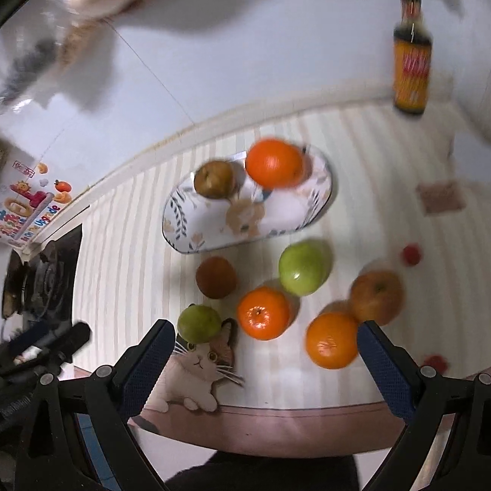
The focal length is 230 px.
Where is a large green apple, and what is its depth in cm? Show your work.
Location: (305, 269)
Edge pixels: (305, 239), (305, 296)
Size in the image = 296 - 239 = 57 px
Physical size ≈ 6.4 cm
Distance = focal length · physical size / size in the image = 230 · 6.4 / 57 = 25.8 cm
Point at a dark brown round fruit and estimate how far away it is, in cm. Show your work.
Location: (216, 277)
Edge pixels: (203, 260), (228, 295)
Size in the image = √((228 - 203)² + (295 - 260)²) = 43 px
Physical size ≈ 5.4 cm
Distance = focal length · physical size / size in the image = 230 · 5.4 / 43 = 28.9 cm
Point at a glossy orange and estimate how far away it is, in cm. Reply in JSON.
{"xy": [273, 162], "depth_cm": 26.9}
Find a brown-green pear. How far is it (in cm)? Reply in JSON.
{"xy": [214, 178], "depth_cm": 30.7}
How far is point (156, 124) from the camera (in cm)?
36.9
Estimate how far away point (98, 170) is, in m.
0.444
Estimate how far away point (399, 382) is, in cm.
6.3
